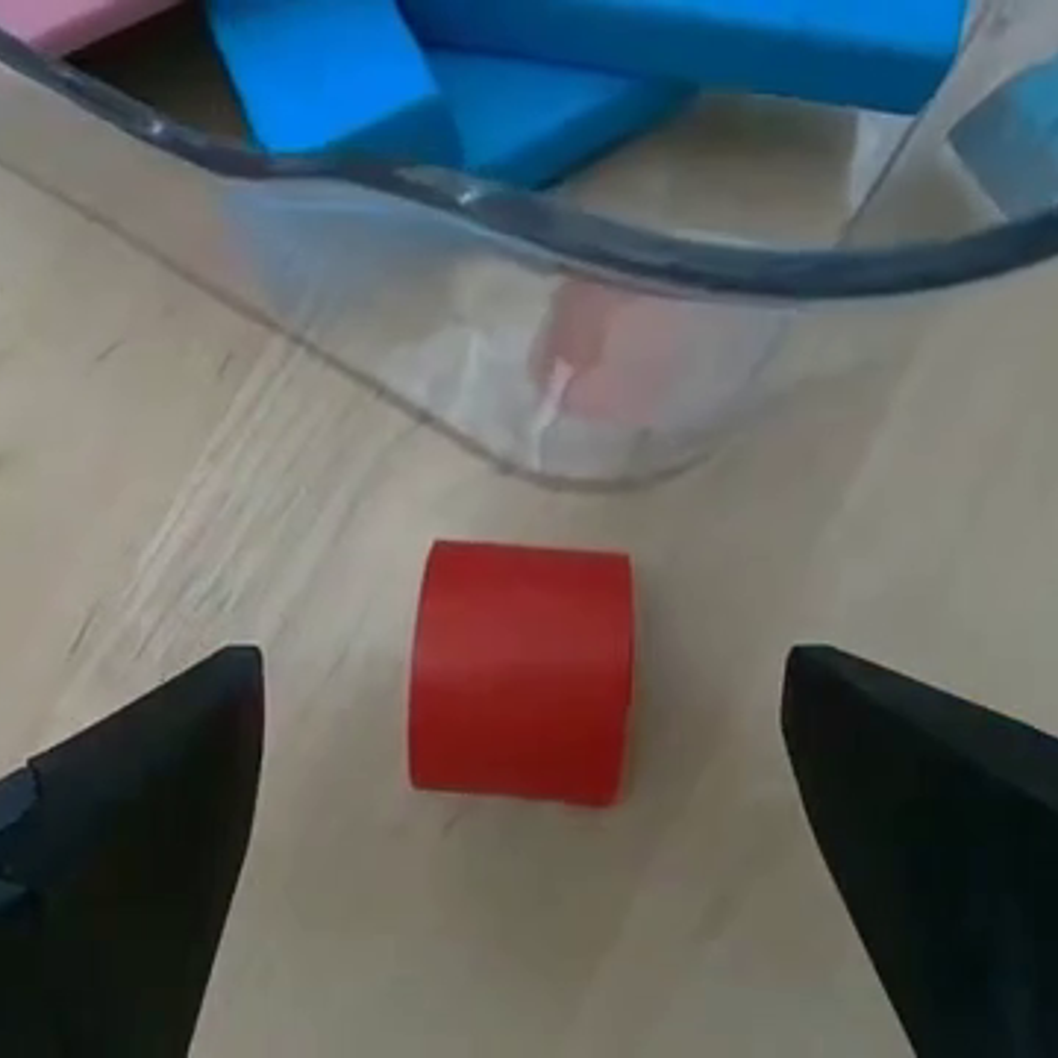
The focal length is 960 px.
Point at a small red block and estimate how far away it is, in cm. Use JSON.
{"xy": [524, 606], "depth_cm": 12.2}
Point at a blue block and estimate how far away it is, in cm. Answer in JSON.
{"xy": [545, 116], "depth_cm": 13.7}
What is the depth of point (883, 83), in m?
0.129
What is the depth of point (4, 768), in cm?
14.5
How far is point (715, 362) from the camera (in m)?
0.144
